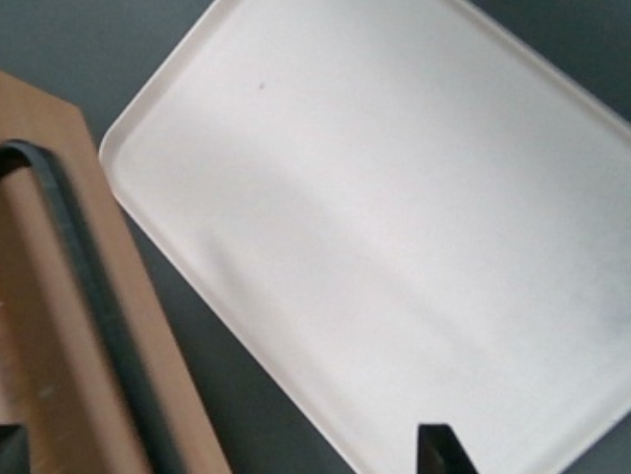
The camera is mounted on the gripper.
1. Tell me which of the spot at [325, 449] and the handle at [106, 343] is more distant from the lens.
The spot at [325, 449] lies farther out.
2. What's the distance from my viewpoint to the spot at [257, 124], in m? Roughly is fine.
The camera is 0.47 metres from the spot at [257, 124].
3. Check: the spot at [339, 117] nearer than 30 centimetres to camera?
Nope
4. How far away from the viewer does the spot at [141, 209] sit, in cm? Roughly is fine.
I'd say 50 centimetres.
